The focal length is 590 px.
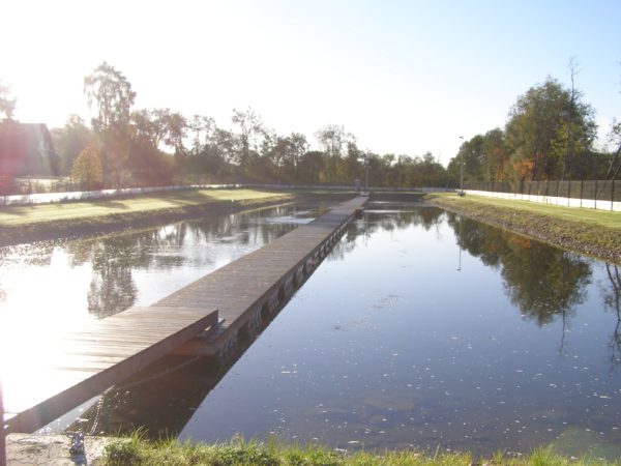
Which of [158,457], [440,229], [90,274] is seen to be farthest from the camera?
[440,229]

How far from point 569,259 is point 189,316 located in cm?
1578

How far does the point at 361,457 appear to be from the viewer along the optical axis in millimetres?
5082

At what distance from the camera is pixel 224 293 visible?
12062 mm

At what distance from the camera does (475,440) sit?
634 cm

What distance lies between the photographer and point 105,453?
15.8ft

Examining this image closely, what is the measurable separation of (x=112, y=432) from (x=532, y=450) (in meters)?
4.51

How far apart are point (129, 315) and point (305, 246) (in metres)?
11.6

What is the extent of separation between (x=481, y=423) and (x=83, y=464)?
172 inches

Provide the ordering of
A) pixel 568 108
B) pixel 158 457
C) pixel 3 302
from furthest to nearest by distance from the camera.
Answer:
pixel 568 108
pixel 3 302
pixel 158 457

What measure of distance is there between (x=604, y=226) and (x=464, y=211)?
79.2ft

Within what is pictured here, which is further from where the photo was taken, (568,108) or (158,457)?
(568,108)

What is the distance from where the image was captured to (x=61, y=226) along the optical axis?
26078mm

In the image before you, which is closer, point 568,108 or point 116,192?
point 116,192

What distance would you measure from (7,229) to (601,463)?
23.0 m

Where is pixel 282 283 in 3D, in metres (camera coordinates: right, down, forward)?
(-0.69, 1.22, 14.23)

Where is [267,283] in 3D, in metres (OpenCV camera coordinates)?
(-0.97, 1.14, 13.29)

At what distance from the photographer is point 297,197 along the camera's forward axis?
72.6 metres

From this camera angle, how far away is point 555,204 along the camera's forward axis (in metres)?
41.5

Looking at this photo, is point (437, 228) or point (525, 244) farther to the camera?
point (437, 228)

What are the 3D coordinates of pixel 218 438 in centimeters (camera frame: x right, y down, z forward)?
(-100, 223, 637)

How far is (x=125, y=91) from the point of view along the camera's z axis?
62.3 m

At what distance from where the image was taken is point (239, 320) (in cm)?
1012
